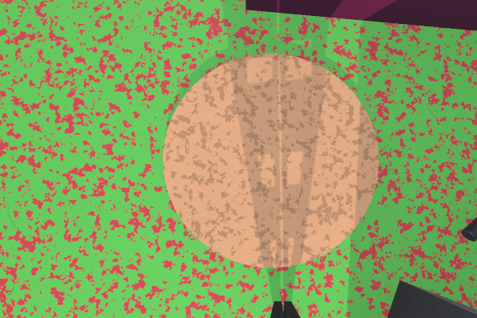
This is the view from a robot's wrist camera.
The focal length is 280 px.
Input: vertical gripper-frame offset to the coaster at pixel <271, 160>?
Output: 5.7 centimetres up.
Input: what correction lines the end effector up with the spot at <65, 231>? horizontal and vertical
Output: 8.7 centimetres to the left / 2.9 centimetres up.
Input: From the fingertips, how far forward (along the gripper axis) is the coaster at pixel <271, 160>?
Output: About 1.5 centimetres.
